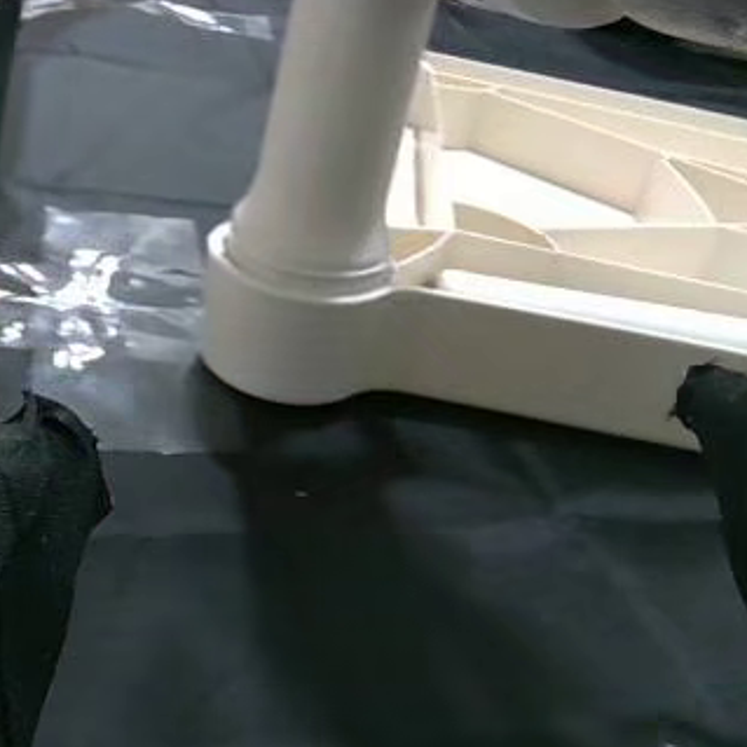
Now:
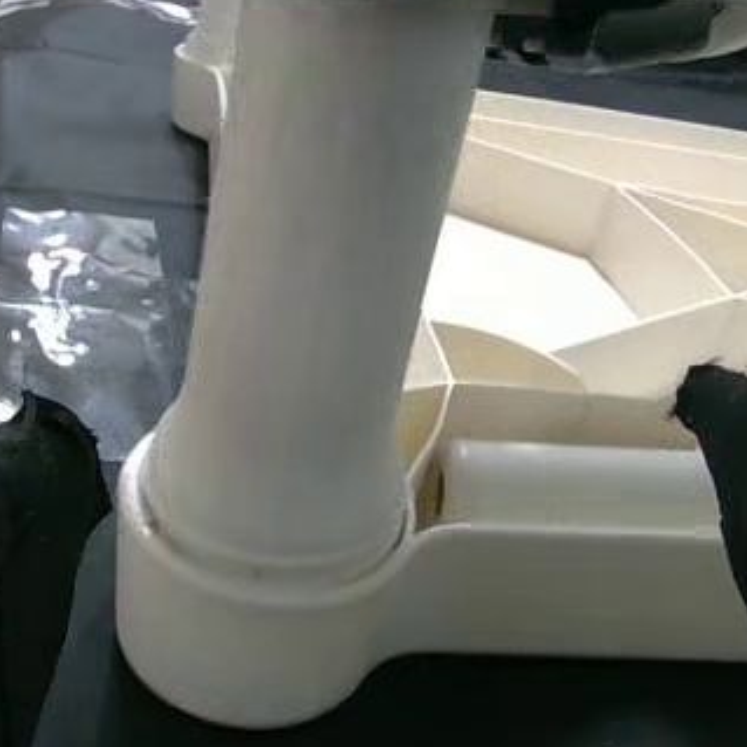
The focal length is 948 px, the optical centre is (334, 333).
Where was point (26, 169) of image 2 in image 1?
[66, 171]
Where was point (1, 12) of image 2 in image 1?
[27, 15]
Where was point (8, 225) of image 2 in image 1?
[49, 225]
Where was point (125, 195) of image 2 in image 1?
[165, 196]
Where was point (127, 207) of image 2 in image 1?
[167, 207]
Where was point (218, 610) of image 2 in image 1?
moved
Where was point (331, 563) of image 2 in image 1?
moved
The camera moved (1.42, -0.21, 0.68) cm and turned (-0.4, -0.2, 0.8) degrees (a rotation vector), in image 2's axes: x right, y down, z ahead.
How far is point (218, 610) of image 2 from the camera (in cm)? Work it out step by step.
Same point in image 1: it moved, so can't triangulate
Estimated depth ≈ 16.9 cm
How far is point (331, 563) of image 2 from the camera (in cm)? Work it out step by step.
Same point in image 1: it moved, so can't triangulate
Estimated depth ≈ 17.0 cm
